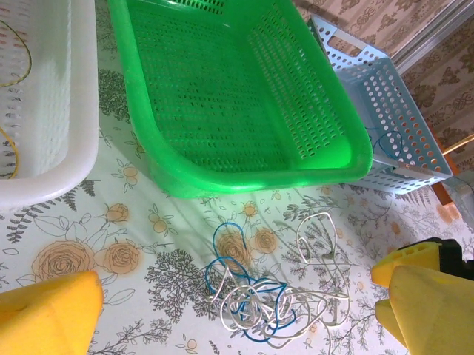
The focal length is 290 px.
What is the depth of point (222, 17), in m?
0.47
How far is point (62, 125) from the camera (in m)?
0.18
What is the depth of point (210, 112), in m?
0.36
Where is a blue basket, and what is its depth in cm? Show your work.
Position in the image: (379, 97)
Edge pixels: (353, 36), (407, 192)
Apparent span = sqrt((407 - 353)^2 + (192 - 36)^2) = 165 px
Physical span: about 29.9 cm
Depth = focal length * physical span / apparent span = 290 * 29.9 / 165 = 52.6 cm
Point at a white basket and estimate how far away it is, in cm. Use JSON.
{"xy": [49, 110], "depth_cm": 22.6}
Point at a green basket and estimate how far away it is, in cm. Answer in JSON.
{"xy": [241, 107], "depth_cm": 39.7}
